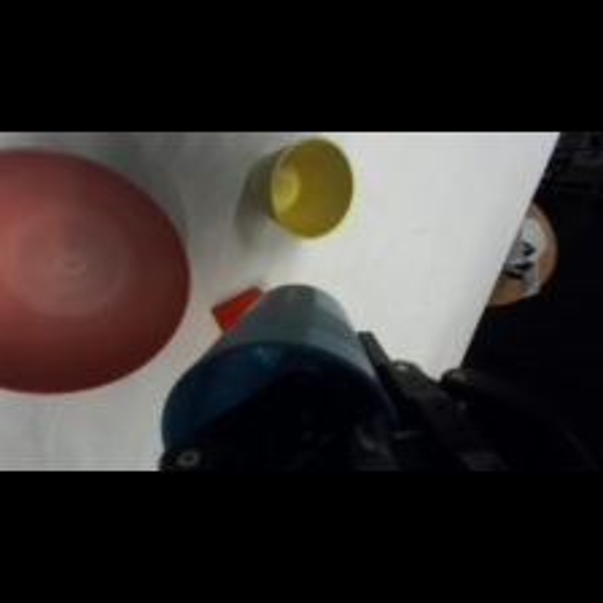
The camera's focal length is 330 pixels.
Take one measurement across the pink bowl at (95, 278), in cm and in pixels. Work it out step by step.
Physical size ≈ 16.4 cm
Edge pixels: (95, 165), (95, 386)
Size in the image = 386 - 165 = 221 px
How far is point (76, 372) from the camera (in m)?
0.258
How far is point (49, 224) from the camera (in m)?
0.254
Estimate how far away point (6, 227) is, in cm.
24.2
